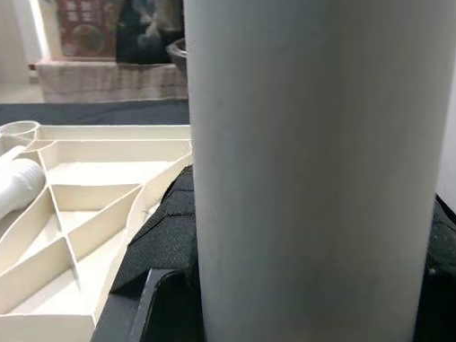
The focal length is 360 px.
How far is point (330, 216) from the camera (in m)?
0.054
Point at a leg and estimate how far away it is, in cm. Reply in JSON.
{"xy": [315, 117], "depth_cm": 5.0}
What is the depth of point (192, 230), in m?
0.068
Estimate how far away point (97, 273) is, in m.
0.294
